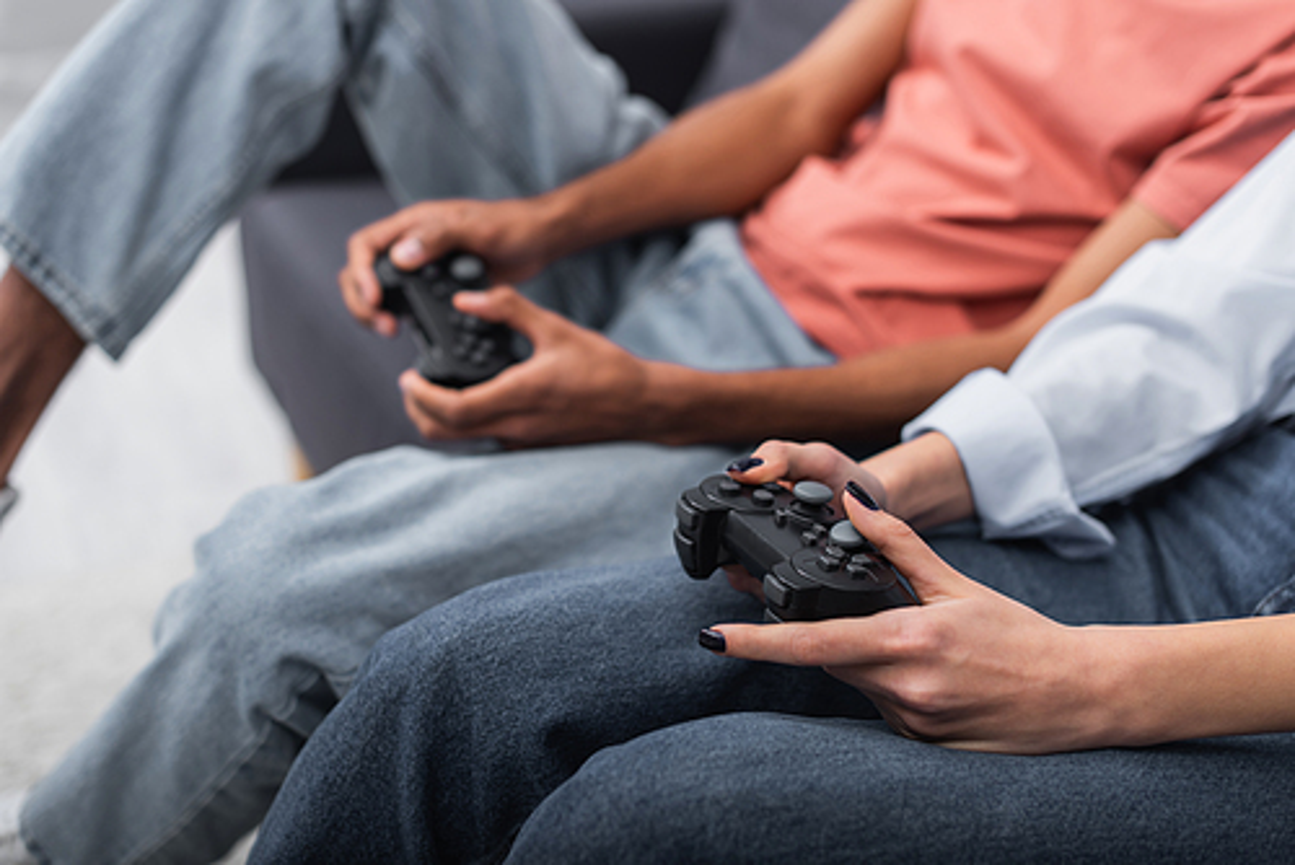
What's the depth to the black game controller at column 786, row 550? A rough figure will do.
approximately 71 centimeters
